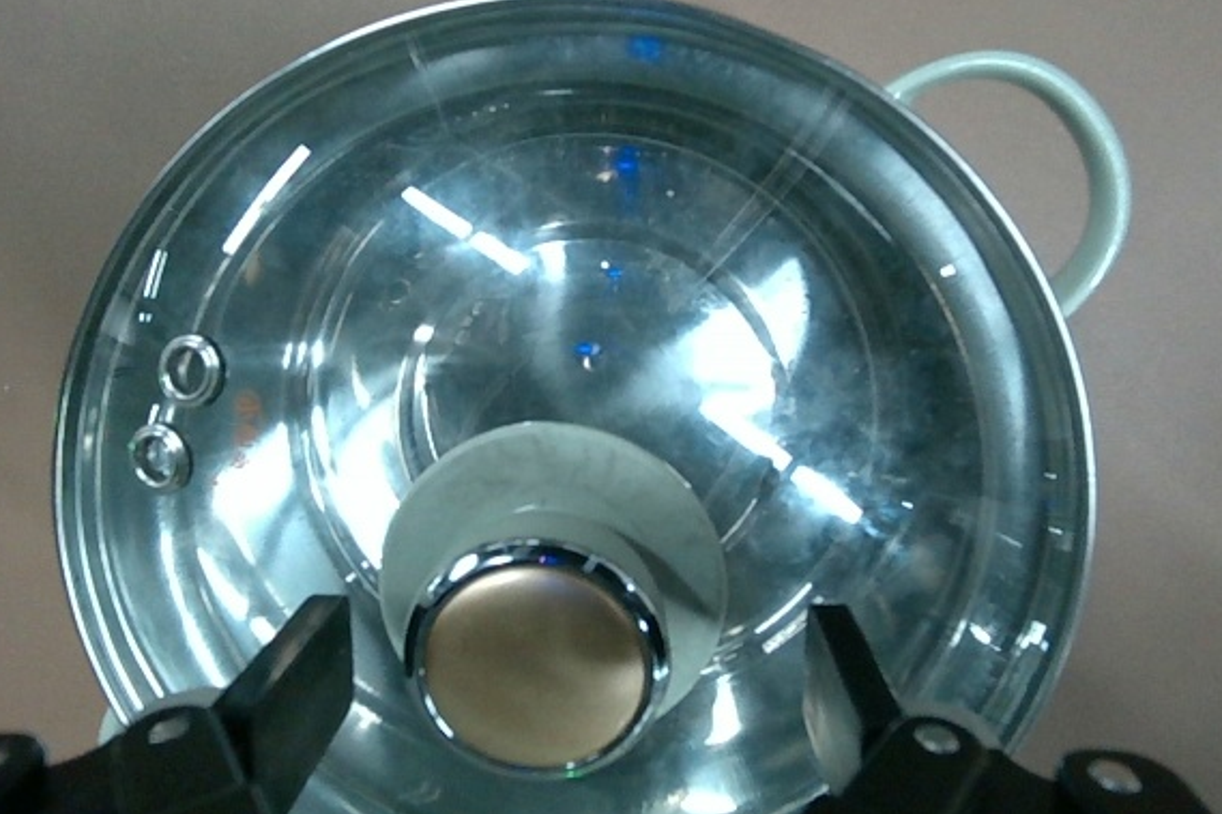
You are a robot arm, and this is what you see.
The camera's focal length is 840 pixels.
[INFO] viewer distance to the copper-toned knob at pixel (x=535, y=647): 14 cm.
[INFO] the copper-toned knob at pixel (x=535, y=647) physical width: 4 cm.
